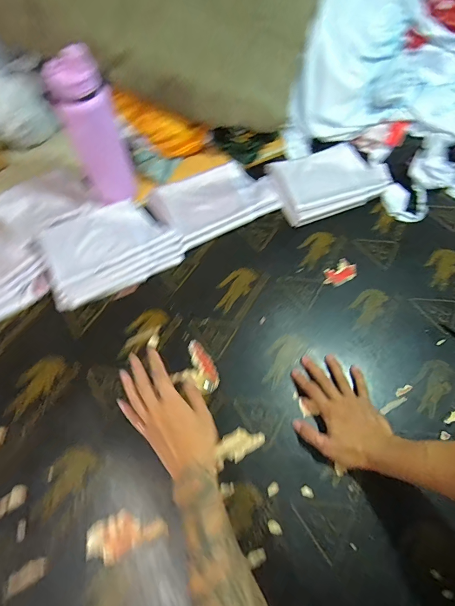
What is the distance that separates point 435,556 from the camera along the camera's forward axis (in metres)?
0.48

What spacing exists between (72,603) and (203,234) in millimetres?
631

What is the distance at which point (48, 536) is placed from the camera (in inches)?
19.51

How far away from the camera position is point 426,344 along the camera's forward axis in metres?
0.64

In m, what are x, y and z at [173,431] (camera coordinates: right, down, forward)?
(-0.070, 0.167, 0.452)

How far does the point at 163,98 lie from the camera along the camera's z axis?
75.7cm

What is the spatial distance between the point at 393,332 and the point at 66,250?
649mm

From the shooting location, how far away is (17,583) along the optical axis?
0.47 metres

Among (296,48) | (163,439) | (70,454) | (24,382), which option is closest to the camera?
(163,439)

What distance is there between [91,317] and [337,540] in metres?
0.54

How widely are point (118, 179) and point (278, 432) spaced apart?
0.57 meters

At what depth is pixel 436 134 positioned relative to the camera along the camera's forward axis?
2.559 ft

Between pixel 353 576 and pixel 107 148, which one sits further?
pixel 107 148

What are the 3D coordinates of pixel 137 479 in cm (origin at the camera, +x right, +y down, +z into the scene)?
(-13.6, 27.0, 53.1)

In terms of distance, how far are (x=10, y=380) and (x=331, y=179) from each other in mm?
781

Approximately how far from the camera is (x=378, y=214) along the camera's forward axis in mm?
803

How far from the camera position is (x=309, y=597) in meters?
0.46

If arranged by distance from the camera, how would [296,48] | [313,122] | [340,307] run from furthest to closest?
[313,122], [296,48], [340,307]

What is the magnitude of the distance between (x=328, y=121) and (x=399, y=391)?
64.1cm

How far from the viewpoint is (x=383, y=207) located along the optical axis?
79.9 cm

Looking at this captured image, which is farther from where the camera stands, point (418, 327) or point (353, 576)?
point (418, 327)

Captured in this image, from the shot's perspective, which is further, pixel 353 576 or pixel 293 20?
pixel 293 20

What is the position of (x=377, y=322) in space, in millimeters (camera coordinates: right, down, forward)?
(285, 38, 662)
